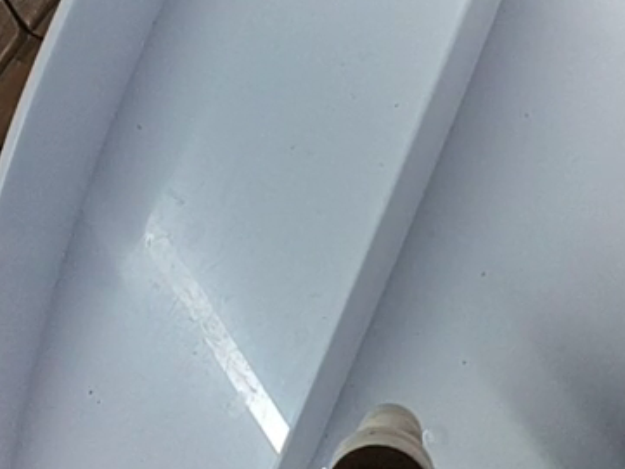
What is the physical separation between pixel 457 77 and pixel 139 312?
0.376 ft

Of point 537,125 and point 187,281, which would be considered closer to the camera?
point 537,125

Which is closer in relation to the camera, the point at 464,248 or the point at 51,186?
the point at 464,248

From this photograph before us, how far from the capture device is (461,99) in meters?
0.147

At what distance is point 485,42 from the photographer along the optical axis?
0.145m

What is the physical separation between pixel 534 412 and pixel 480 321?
0.091 feet

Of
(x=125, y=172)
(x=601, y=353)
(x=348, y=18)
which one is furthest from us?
(x=125, y=172)

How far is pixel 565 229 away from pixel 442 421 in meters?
0.058

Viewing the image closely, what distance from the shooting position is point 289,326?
16.0cm

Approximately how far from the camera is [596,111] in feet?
0.446

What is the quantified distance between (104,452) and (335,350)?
0.299 feet

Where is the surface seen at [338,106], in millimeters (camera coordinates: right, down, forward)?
(7, -35, 158)

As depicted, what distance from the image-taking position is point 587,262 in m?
0.136

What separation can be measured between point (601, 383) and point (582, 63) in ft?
0.271

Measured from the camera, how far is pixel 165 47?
0.176m

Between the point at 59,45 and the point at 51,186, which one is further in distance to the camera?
the point at 51,186

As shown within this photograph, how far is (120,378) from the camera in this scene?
0.178 meters

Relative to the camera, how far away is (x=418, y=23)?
0.498ft

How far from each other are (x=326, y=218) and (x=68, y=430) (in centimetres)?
11.6

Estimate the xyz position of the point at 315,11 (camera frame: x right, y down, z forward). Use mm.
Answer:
(0, -63, 161)

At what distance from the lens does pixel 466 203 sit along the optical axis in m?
0.146

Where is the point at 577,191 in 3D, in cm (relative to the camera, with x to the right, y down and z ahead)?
(6.6, -1.0, 13.7)

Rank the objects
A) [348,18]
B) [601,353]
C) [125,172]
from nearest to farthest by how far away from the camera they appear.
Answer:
[601,353] → [348,18] → [125,172]
